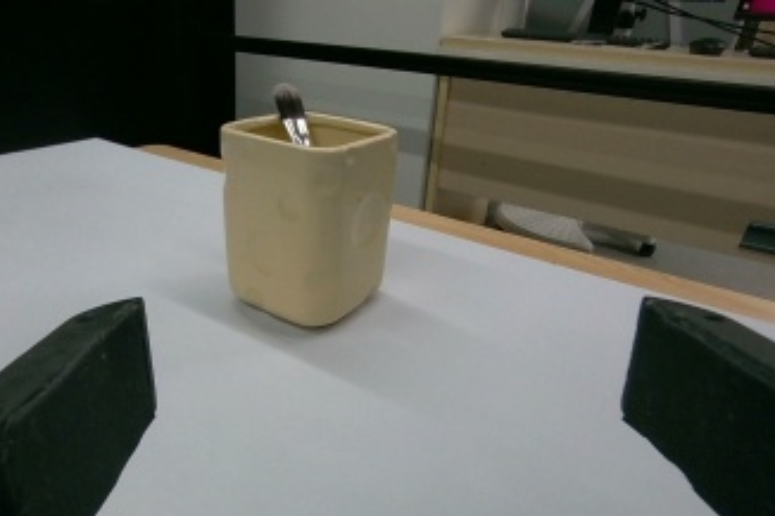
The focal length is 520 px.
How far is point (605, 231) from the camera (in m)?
2.000
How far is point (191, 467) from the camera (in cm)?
21.0
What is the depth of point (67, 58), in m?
1.330
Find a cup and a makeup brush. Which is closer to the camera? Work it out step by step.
Cup: at (307, 196), depth ≈ 26.0 cm
Makeup brush: at (286, 93), depth ≈ 32.0 cm
Comparison: 26.0 < 32.0
Answer: cup
